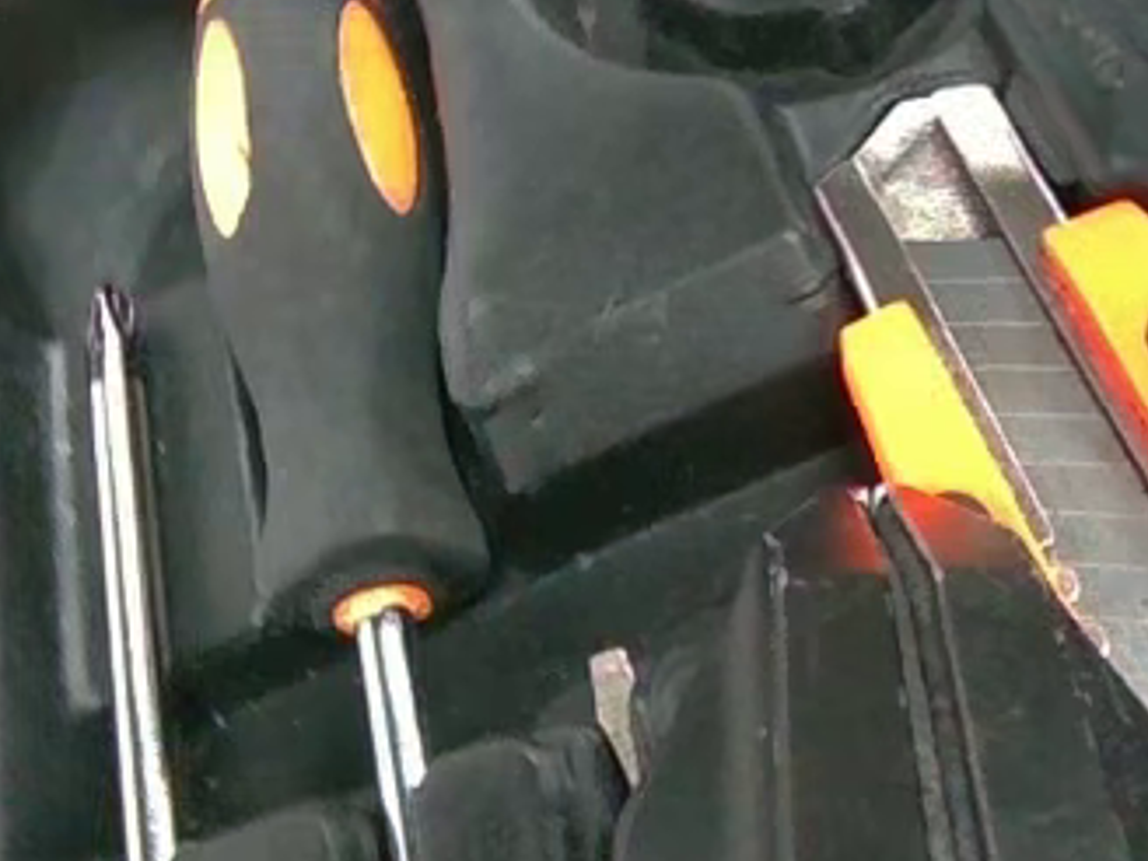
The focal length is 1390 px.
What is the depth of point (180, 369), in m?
0.14
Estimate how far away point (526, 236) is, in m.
0.12
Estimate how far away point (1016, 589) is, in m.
0.09
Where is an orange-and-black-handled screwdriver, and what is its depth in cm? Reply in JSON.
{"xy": [316, 201], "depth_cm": 13.5}
